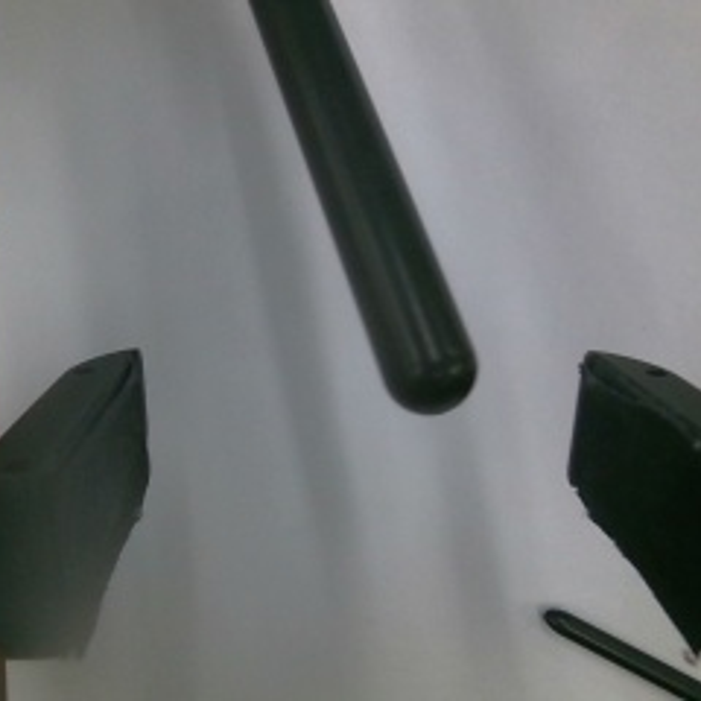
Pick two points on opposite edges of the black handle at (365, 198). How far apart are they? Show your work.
Physical size ≈ 1.0 cm
Opposite edges: (327, 214), (401, 185)
Size in the image = √((401 - 327)² + (214 - 185)²) = 79 px
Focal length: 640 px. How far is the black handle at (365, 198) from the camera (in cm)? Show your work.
Distance from the camera = focal length × physical size / size in the image = 640 × 1.0 / 79 = 8.1 cm
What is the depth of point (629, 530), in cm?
8.4
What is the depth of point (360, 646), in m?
0.166
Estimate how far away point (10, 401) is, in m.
0.182
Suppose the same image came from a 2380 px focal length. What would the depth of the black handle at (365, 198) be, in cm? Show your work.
Distance from the camera = focal length × physical size / size in the image = 2380 × 1.0 / 79 = 30.1 cm
